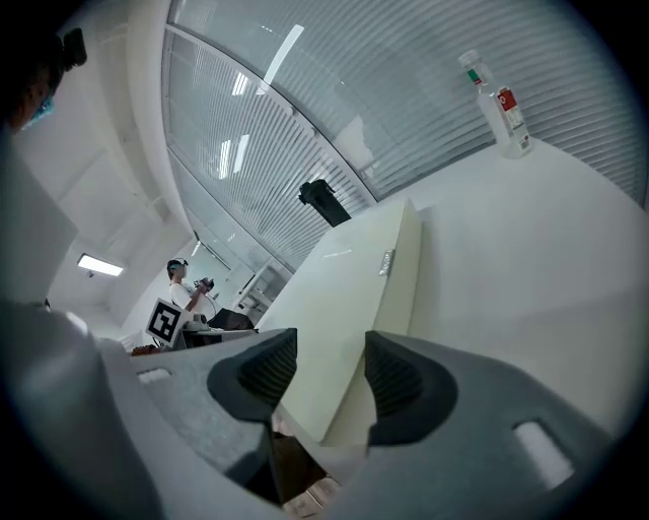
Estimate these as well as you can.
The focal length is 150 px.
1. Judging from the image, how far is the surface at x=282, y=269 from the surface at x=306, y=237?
31 inches
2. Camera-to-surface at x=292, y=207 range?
31 inches
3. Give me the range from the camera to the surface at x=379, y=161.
17 inches
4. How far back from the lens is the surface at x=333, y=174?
21 inches
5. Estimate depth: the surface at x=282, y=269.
62 inches
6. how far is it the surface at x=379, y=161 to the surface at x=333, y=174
7 inches
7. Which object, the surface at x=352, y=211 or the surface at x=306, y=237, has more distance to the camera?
The surface at x=306, y=237
